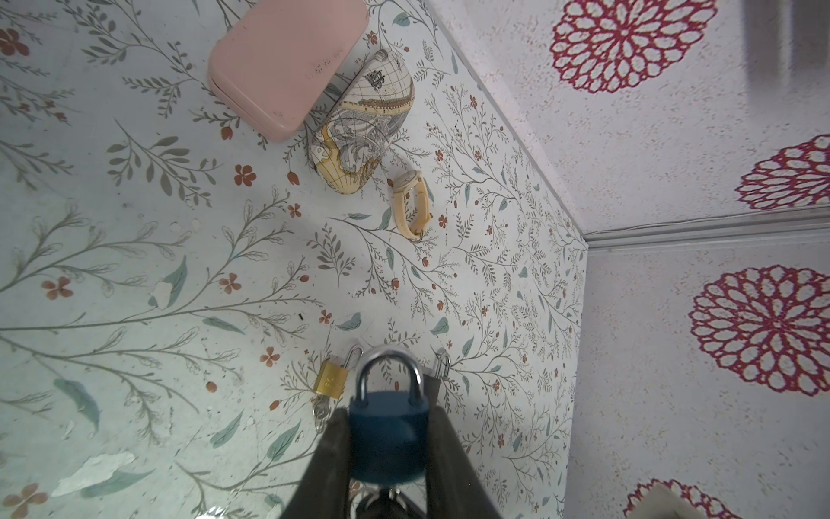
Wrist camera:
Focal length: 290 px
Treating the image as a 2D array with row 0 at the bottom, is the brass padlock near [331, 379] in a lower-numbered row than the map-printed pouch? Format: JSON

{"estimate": "yes"}

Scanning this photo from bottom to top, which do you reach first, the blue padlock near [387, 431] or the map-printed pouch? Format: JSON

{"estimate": "the blue padlock"}

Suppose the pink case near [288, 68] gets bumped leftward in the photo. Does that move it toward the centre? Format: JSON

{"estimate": "no"}

